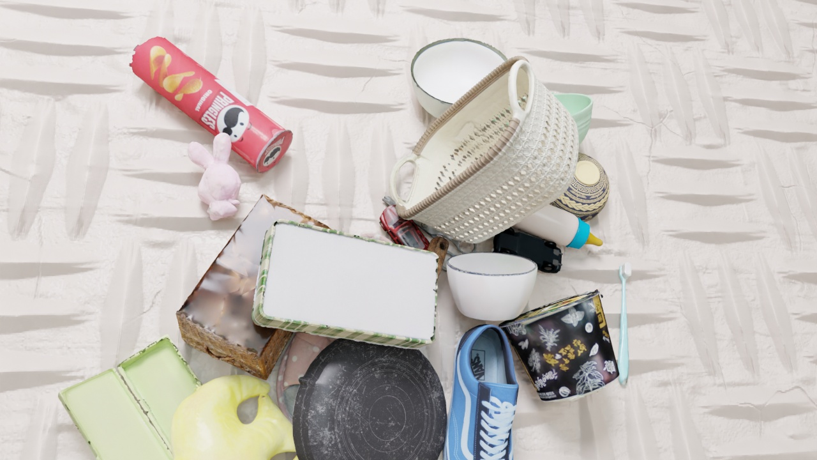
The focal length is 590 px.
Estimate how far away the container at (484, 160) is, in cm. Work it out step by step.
Opposite edges: (398, 215), (550, 91)
True span parallel to the image plane ≈ 25.5 cm
Span in pixels = √((550 - 398)² + (215 - 91)²) = 196 px
Distance = focal length × true span / span in pixels = 590 × 25.5 / 196 = 76.8 cm
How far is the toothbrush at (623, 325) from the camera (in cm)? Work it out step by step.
Opposite edges: (625, 263), (622, 386)
True span parallel to the image plane ≈ 17.5 cm
Span in pixels = √((625 - 622)² + (386 - 263)²) = 123 px
Distance = focal length × true span / span in pixels = 590 × 17.5 / 123 = 83.9 cm
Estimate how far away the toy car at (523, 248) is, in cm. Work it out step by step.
Opposite edges: (493, 238), (561, 261)
True span parallel to the image plane ≈ 10.3 cm
Span in pixels = √((561 - 493)² + (261 - 238)²) = 72 px
Distance = focal length × true span / span in pixels = 590 × 10.3 / 72 = 84.4 cm
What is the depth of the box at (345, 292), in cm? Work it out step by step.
Opposite edges: (258, 271), (435, 300)
True span parallel to the image plane ≈ 20.2 cm
Span in pixels = √((435 - 258)² + (300 - 271)²) = 179 px
Distance = focal length × true span / span in pixels = 590 × 20.2 / 179 = 66.6 cm
